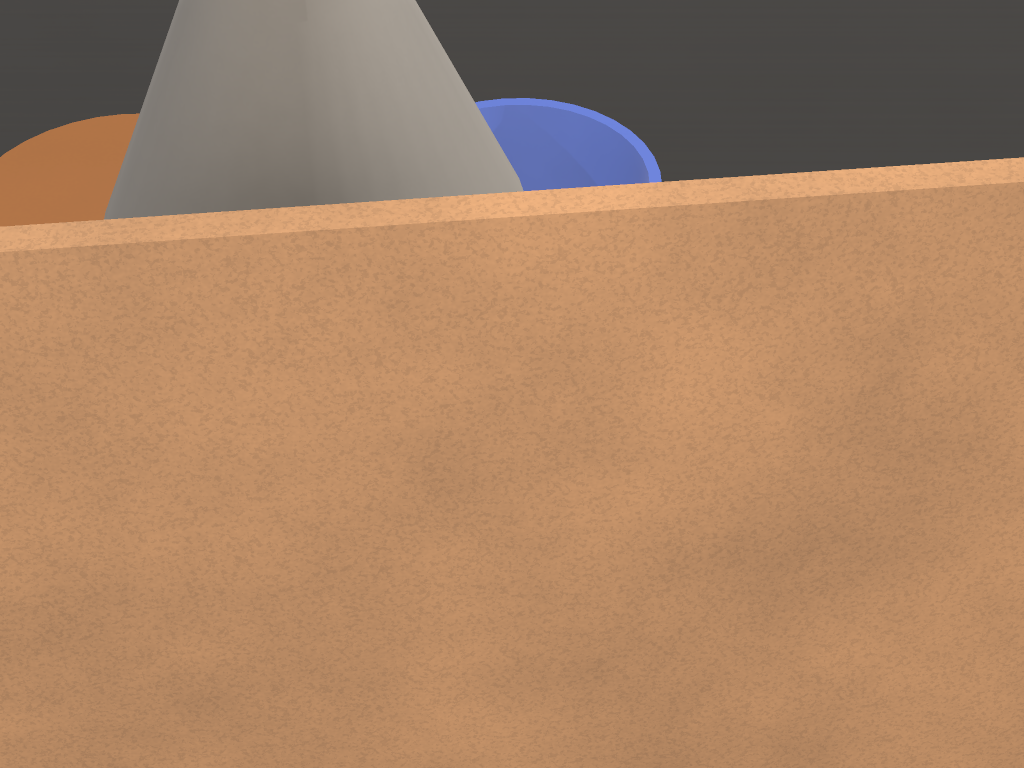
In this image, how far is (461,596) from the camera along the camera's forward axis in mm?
344

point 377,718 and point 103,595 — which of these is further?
point 377,718

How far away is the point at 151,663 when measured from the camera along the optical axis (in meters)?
0.348

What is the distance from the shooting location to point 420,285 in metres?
0.292

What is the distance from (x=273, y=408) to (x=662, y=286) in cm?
6.6

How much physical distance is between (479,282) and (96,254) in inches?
2.28

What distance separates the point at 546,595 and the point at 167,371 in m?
0.087

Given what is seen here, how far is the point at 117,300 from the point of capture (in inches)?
11.34

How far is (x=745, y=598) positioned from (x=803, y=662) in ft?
0.080

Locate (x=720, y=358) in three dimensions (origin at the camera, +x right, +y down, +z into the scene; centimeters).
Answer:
(3.4, -0.4, 30.9)

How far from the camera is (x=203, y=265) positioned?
285 millimetres

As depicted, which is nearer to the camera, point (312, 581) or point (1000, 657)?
point (312, 581)

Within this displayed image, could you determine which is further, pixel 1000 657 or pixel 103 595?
pixel 1000 657

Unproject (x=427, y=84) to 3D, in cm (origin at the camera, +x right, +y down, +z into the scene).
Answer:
(-1.4, -4.9, 30.9)

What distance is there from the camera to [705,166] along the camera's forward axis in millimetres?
916

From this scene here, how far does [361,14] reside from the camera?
0.296 m

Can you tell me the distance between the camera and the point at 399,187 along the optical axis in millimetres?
307

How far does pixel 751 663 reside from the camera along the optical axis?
0.366 metres

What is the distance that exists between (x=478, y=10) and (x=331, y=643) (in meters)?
0.553

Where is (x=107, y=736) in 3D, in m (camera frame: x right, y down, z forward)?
(-0.077, 0.067, 0.362)

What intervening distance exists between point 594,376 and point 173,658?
0.326 feet
